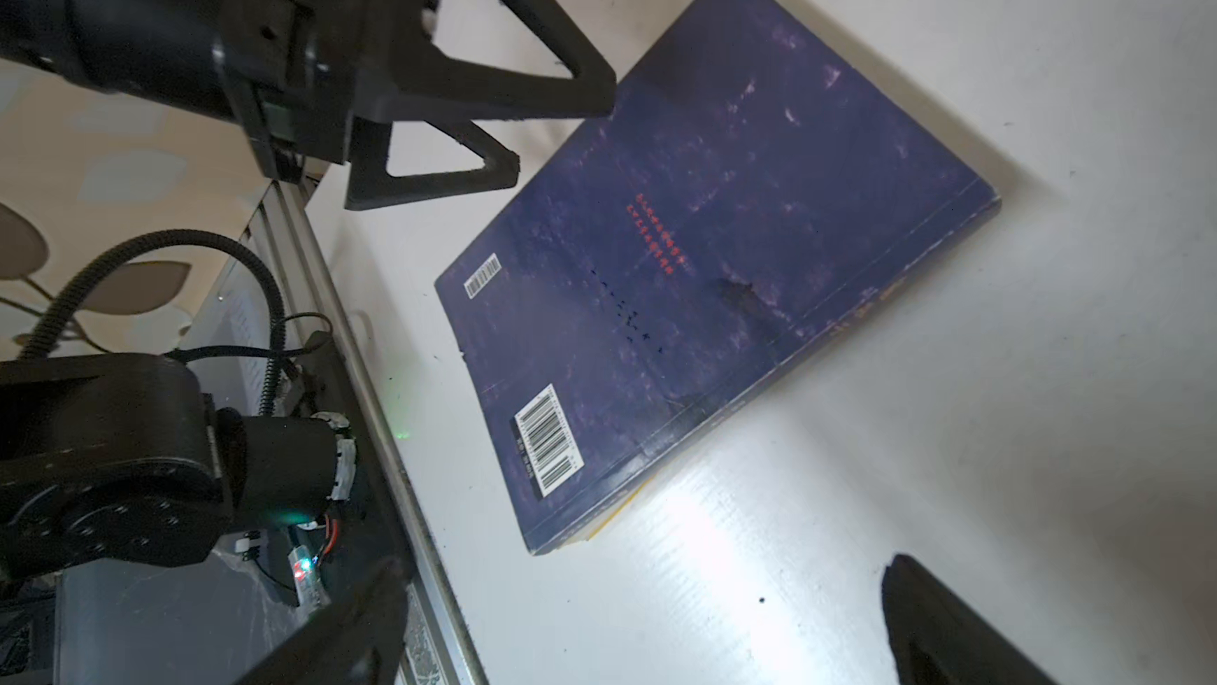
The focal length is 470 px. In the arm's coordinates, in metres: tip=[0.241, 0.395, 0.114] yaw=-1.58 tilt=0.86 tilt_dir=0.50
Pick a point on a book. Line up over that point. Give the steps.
Book: pixel (722, 219)
Spot straight below the gripper: (767, 526)
Offset right in the image: about -0.001 m
Offset up in the image: about 0.106 m
Image right, in the arm's axes = (cos(yaw), sin(yaw)) = (cos(-1.58), sin(-1.58)) = (-0.009, -1.000)
Image up, in the arm's axes = (-sin(yaw), cos(yaw)) = (1.000, -0.009)
Move = offset right * image right + offset up * image up = -0.001 * (-0.009, -1.000) + 0.106 * (1.000, -0.009) = (0.106, 0.000) m
Target = tip + move = (0.241, 0.395) + (0.106, 0.000) = (0.347, 0.395) m
Distance to move = sqrt(0.106^2 + 0.000^2) = 0.106 m
Already lined up (within 0.02 m)? 0.106 >= 0.02, so no
